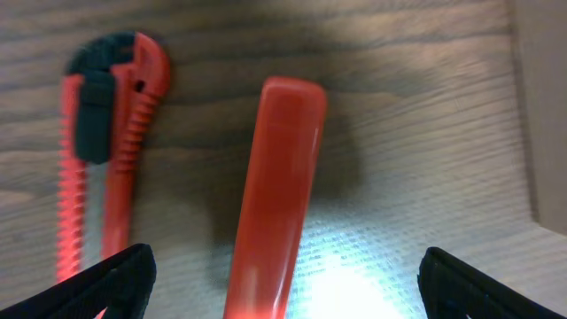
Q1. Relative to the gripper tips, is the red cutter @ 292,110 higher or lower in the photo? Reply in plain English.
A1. The red cutter @ 292,110 is higher in the photo.

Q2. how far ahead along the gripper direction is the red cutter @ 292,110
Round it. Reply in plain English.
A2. Looking down the gripper's axis, the fingertips are behind the red cutter @ 292,110 by 0.01 meters.

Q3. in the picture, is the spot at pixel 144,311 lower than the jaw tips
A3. Yes.

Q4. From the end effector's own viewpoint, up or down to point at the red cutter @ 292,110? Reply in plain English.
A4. In the camera picture, the vertical way to aim at the red cutter @ 292,110 is up.

